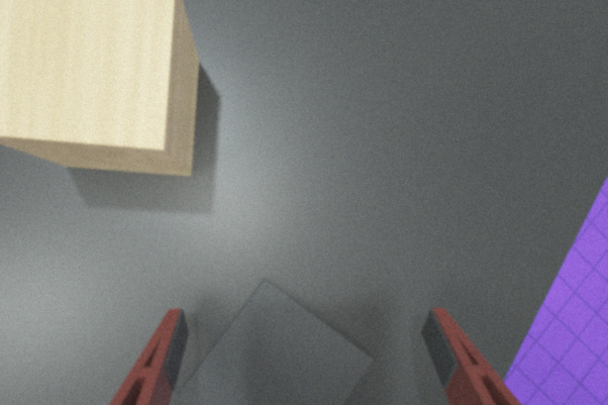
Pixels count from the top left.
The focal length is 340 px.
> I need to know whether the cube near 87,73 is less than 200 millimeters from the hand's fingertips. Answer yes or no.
yes
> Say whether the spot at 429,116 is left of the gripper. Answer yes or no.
no
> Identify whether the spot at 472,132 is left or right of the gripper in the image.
right
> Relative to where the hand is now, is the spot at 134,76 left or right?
left
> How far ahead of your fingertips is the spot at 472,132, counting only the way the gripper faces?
63 millimeters
